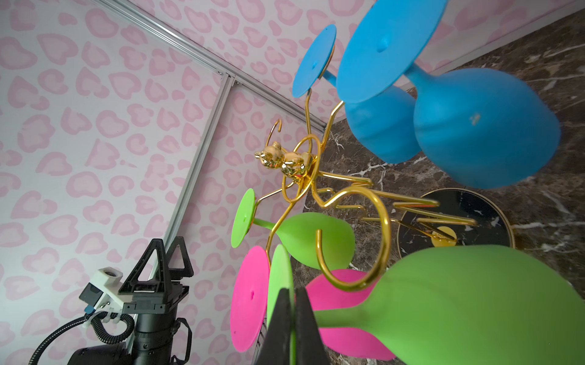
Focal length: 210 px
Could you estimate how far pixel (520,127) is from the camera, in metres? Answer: Approx. 0.144m
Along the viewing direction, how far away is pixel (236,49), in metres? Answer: Approx. 0.618m
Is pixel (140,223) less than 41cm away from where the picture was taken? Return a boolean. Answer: False
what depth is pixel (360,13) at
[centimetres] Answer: Approx. 41.6cm
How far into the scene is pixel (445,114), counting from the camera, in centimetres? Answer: Approx. 14.9cm
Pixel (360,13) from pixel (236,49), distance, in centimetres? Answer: Approx. 37.2cm
